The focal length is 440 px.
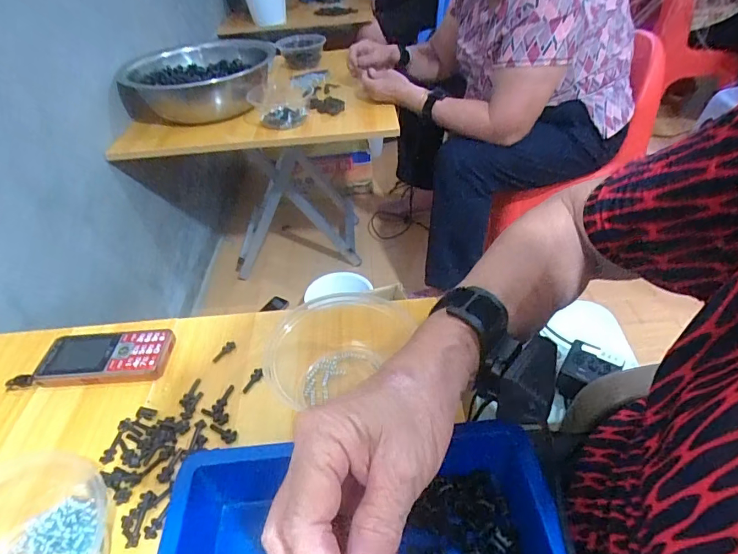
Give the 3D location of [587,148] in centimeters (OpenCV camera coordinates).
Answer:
(48.4, -28.4, 96.9)

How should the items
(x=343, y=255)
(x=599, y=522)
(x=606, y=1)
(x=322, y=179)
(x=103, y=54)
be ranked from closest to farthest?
1. (x=599, y=522)
2. (x=606, y=1)
3. (x=103, y=54)
4. (x=343, y=255)
5. (x=322, y=179)

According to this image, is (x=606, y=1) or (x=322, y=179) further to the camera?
(x=322, y=179)

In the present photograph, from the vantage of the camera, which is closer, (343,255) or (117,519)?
(117,519)

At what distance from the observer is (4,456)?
40.2 centimetres

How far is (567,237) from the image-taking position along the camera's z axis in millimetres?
335

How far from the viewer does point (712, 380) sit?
10.12 inches

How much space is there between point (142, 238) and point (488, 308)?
3.225ft

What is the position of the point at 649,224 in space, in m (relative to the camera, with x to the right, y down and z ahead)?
(0.186, -0.035, 0.290)

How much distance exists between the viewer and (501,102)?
2.726 feet

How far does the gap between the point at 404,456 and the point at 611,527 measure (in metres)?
0.20

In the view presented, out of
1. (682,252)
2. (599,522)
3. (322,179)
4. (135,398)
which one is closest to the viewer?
(682,252)

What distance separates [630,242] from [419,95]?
0.72 metres

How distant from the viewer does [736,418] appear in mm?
218

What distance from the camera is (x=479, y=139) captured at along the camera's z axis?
88.1cm

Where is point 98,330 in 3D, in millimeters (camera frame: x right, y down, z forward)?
(-304, 60, 491)

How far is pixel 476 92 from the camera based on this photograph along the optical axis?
936 mm

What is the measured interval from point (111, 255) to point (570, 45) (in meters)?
0.97

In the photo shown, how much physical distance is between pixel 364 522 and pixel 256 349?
0.947 feet

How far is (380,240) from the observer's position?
1.46 metres

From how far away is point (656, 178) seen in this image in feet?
0.94

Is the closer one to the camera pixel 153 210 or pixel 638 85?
pixel 638 85

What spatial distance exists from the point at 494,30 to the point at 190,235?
95.6 centimetres
